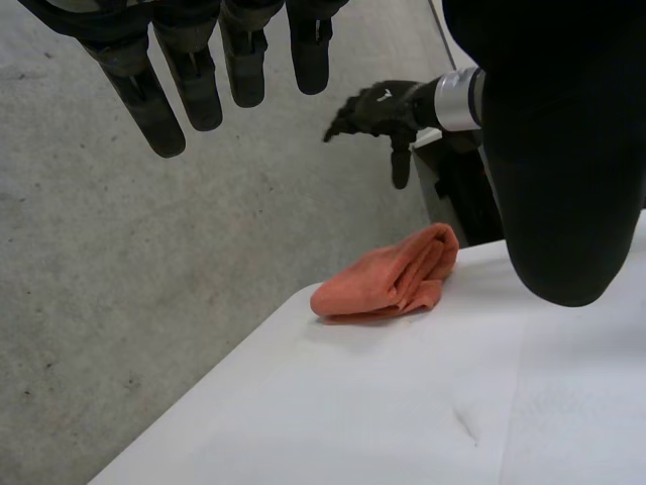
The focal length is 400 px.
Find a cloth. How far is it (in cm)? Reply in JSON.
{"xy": [389, 278], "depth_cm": 54.7}
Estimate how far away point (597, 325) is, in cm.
38.0
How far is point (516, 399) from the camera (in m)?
0.342
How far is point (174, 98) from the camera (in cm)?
79.7
